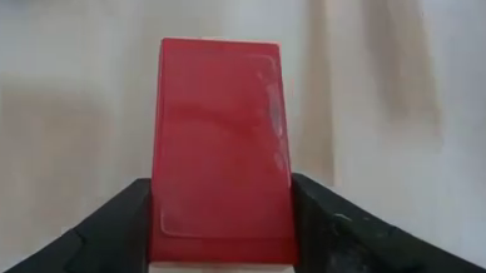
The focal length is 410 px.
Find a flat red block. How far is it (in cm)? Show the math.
Pixel: (218, 147)
Opposite edges: (155, 151), (289, 153)
Size in the image = sqrt((289 - 155)**2 + (153 - 151)**2) = 134 px
True size ~ 3.3 cm
Distance from the camera = focal length * true size / size in the image = 410 * 3.3 / 134 = 10.1 cm
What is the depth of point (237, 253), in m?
0.090
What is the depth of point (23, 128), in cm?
15.0
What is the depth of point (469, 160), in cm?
14.5
